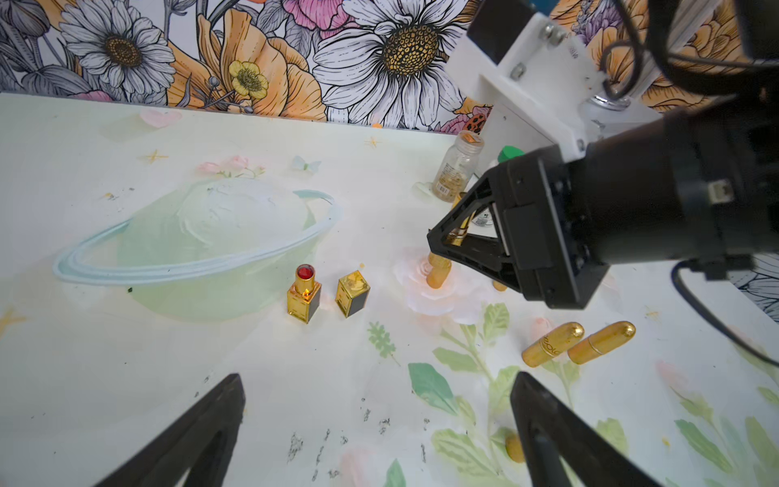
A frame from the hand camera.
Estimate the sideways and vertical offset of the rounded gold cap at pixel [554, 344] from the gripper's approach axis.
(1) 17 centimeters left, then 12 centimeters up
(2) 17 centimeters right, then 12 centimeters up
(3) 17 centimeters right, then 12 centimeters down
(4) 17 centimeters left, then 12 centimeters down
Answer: (3)
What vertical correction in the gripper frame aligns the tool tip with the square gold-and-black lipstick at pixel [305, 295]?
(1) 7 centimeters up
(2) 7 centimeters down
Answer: (2)
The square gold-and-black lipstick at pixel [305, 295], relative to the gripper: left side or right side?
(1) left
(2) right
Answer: (1)
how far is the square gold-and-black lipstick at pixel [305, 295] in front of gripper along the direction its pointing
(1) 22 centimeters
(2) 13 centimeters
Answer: (2)
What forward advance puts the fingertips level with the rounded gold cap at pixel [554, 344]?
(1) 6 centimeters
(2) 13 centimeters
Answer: (2)
